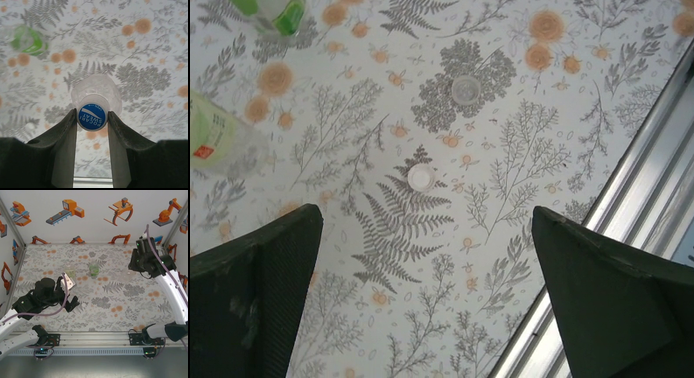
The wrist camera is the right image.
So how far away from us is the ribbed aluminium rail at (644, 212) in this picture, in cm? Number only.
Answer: 36.0
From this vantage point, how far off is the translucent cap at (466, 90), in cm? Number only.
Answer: 38.1
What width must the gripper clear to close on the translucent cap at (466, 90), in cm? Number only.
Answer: 3.3
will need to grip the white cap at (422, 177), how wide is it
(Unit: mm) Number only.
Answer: 29
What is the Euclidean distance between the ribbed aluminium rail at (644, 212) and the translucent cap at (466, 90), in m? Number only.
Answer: 0.231
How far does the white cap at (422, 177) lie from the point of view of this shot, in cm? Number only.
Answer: 36.9
